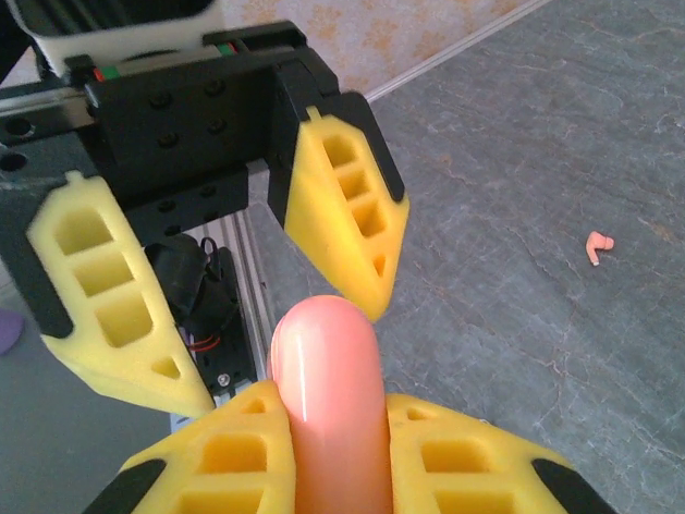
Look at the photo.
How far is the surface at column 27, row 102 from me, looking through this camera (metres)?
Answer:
0.110 metres
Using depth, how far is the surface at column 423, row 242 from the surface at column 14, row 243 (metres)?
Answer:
0.422 metres
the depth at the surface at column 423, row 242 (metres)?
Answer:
0.481 metres
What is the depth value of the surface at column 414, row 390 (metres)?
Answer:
0.405 metres
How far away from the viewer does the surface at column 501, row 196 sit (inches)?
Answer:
18.6 inches
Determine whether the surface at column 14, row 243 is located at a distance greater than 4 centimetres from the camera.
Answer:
Yes
